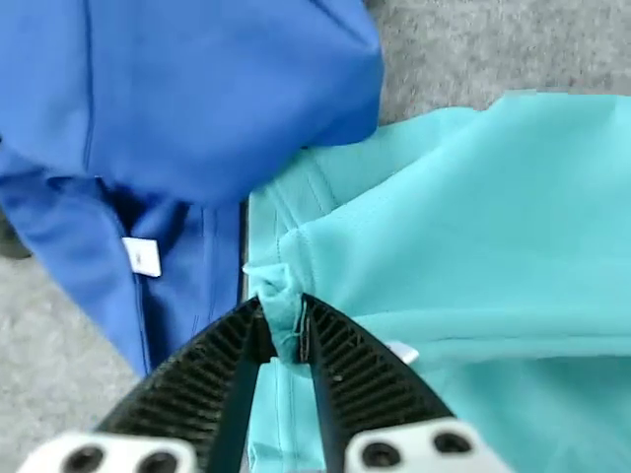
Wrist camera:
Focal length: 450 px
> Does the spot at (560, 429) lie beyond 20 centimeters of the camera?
No
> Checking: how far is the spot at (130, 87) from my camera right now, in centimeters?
13.3
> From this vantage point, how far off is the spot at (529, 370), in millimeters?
163
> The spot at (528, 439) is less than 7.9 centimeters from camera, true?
No
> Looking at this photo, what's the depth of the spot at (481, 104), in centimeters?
18.6
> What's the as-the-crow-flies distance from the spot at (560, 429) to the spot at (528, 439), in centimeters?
1.2
